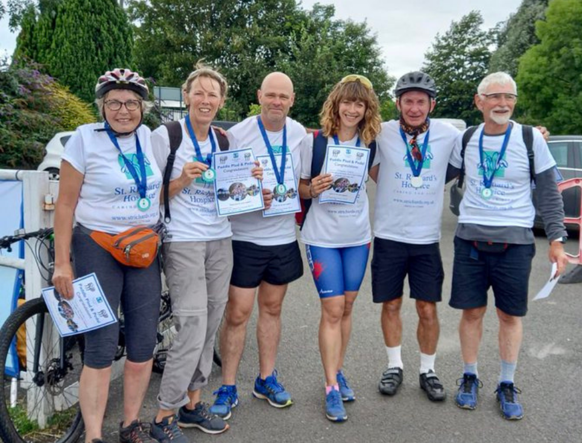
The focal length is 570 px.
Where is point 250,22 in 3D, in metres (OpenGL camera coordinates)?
(-2.45, 12.08, -34.53)

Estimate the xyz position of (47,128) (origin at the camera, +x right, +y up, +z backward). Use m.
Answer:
(-4.13, 1.59, -9.66)

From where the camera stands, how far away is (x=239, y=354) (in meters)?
3.80

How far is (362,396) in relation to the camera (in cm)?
395

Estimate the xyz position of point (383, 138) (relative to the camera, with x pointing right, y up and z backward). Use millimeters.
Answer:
(638, 576, -3934)

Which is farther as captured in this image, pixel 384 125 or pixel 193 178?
pixel 384 125

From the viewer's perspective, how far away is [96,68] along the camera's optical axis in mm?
13820

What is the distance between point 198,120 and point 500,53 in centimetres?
3944

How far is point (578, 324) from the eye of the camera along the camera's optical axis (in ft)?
17.9

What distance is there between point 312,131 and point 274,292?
1.12m

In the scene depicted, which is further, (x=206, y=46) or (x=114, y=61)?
(x=206, y=46)

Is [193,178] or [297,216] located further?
[297,216]

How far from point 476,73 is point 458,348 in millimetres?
46255

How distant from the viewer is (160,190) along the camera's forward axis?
3.16m

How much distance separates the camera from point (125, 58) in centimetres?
1438

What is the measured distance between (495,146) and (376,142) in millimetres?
771

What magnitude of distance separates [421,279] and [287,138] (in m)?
1.33

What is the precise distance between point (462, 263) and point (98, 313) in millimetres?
2346

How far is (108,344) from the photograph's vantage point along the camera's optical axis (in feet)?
9.74

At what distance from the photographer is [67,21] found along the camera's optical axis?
13.3m

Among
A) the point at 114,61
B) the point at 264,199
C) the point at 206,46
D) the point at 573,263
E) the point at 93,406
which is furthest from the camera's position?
the point at 206,46

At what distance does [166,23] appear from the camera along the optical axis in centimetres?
3388

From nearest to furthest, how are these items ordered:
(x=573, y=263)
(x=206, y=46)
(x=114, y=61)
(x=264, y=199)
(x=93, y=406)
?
(x=93, y=406)
(x=264, y=199)
(x=573, y=263)
(x=114, y=61)
(x=206, y=46)
